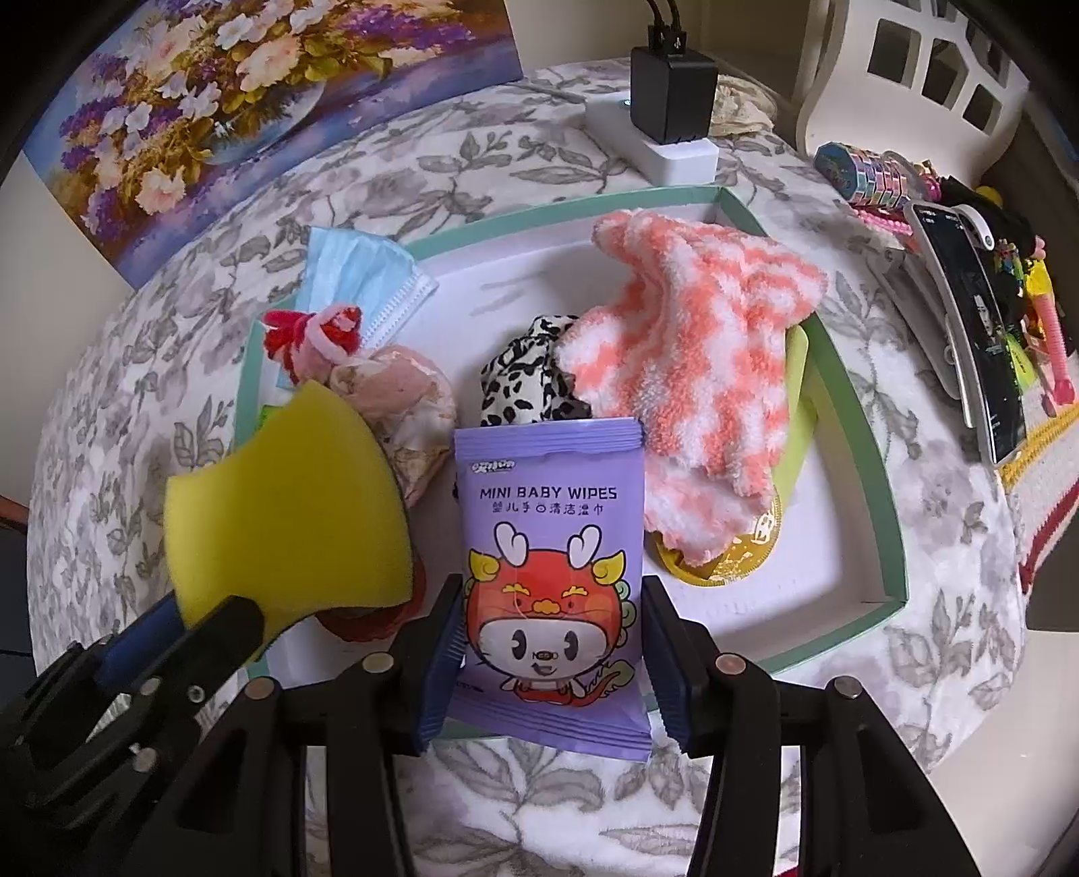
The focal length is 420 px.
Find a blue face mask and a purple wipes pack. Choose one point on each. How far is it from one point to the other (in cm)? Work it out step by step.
Blue face mask: pixel (365, 277), depth ≈ 17.0 cm
Purple wipes pack: pixel (547, 540), depth ≈ 10.8 cm
Difference in the image plane ≈ 14.3 cm
Depth difference = 17.0 - 10.8 = 6.2 cm
Straight-line distance = √(difference in the image plane² + depth difference²) = √(14.3² + 6.2²) = 15.6 cm
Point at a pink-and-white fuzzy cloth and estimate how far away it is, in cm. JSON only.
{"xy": [702, 351], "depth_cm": 11.0}
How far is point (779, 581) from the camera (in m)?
0.149
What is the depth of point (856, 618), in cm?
13.2
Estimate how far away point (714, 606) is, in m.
0.151
